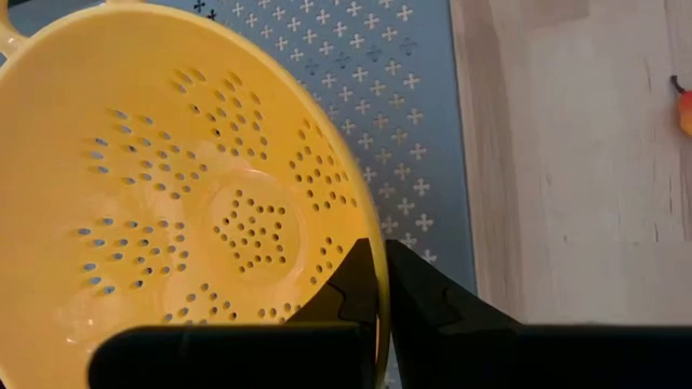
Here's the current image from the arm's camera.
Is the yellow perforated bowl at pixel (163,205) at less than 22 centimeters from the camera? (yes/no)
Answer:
Yes
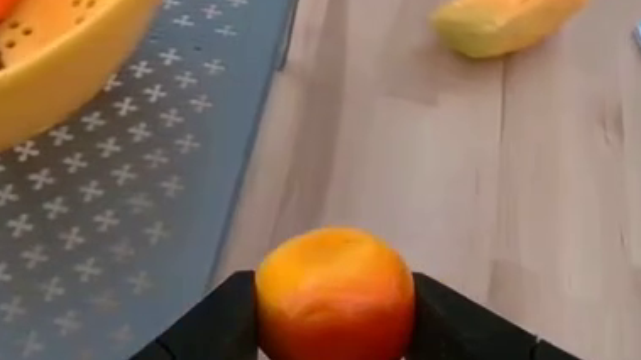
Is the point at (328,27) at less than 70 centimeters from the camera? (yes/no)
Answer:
Yes
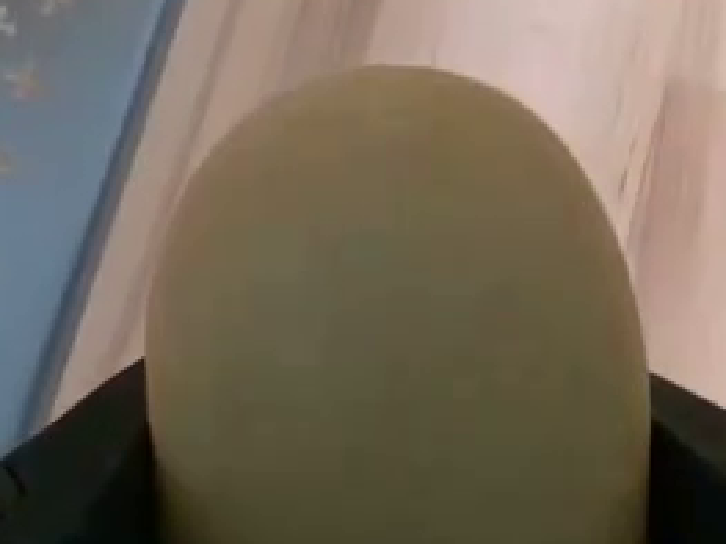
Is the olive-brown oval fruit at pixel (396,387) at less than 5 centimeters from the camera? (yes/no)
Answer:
No
